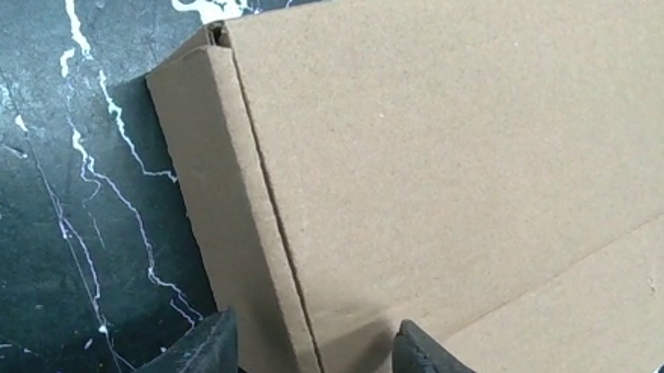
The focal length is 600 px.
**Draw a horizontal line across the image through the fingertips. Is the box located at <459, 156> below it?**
No.

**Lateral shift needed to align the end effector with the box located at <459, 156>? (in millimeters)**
My estimate is 39 millimeters right.

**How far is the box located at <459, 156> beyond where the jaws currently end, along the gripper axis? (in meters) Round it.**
Still 0.04 meters.

